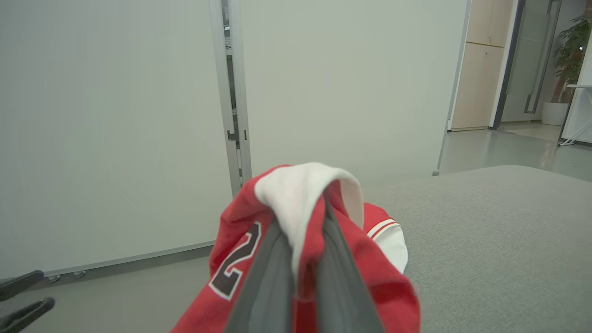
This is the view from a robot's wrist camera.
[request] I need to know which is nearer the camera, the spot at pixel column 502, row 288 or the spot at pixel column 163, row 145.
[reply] The spot at pixel column 502, row 288.
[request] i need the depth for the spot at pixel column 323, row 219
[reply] Around 7.9 cm.
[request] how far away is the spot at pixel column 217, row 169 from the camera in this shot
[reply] Around 80.6 cm.
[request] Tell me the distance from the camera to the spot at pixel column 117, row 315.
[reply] Around 65.2 cm.
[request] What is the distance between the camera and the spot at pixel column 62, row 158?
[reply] Around 64.6 cm.
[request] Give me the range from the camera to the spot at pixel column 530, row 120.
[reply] Around 369.1 cm.
